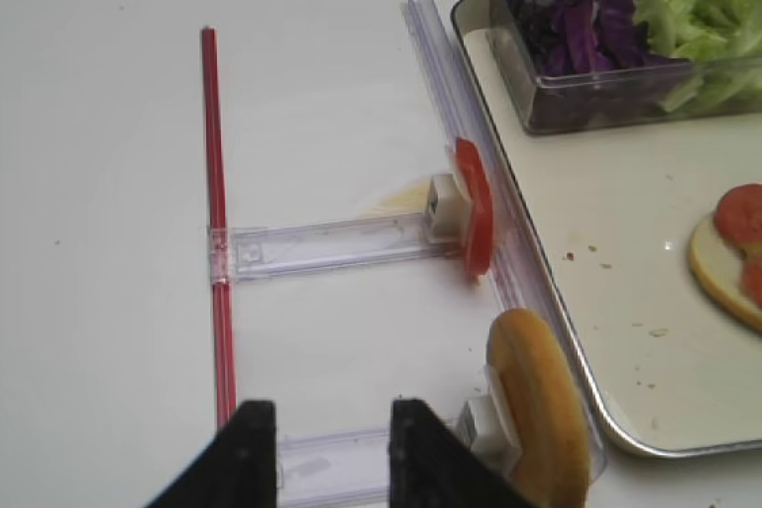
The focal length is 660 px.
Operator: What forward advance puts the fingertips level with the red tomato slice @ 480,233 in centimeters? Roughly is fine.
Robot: 22 centimetres
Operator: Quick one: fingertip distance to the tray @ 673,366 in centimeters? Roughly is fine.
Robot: 28 centimetres
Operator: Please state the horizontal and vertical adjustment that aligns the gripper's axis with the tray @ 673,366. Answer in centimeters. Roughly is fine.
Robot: Right: 17 centimetres, down: 9 centimetres
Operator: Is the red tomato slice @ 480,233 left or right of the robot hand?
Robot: Right
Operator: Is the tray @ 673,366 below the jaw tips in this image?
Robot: No
